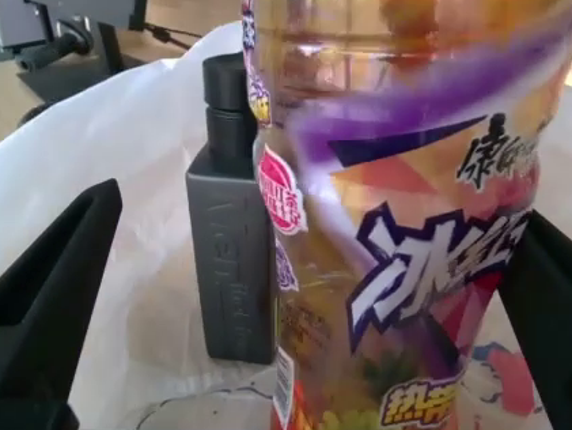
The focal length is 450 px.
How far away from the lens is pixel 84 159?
0.179 m

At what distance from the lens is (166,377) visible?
0.199 meters

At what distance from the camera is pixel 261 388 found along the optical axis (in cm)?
19.5

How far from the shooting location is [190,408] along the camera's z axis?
0.193 meters

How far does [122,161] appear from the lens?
0.186 metres

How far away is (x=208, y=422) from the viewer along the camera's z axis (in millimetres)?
190

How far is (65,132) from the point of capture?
0.582 feet

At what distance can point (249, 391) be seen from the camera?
0.641 ft

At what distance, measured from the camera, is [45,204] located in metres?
0.173
